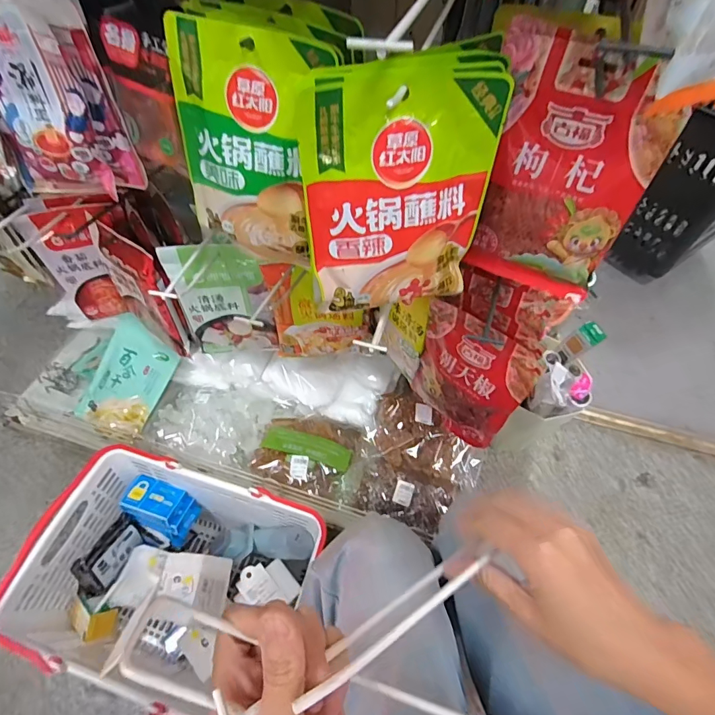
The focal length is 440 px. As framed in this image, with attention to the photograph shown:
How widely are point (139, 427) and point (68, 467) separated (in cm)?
32.8

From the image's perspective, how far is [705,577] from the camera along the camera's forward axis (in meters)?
0.885

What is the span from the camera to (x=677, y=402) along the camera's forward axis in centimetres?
121.1

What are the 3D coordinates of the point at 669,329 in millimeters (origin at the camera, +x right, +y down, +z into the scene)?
(875, -79, 1229)

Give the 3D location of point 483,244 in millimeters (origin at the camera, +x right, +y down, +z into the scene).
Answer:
(138, -123, 479)

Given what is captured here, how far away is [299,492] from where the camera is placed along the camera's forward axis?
2.502ft

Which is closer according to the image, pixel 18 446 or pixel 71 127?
pixel 71 127

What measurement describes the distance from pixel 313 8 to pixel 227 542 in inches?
31.74

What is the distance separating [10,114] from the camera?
0.431 meters

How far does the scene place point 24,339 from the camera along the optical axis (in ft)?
3.909

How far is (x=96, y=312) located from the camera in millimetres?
807

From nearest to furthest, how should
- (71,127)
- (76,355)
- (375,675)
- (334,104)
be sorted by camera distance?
1. (334,104)
2. (375,675)
3. (71,127)
4. (76,355)

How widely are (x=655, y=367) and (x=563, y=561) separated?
119.4cm

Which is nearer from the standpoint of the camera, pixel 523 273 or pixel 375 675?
pixel 375 675

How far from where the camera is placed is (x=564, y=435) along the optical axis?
3.491 feet

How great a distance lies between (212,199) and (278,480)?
1.615 feet

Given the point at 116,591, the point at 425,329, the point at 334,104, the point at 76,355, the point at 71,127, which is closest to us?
the point at 334,104

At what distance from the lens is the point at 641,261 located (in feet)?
4.328

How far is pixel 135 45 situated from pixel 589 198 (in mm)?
441

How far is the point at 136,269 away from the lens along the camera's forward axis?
2.075ft

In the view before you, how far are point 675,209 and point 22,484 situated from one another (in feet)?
5.709

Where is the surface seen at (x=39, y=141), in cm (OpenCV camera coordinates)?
(-32.2, -21.9, 44.4)

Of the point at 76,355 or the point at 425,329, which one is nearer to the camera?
the point at 425,329
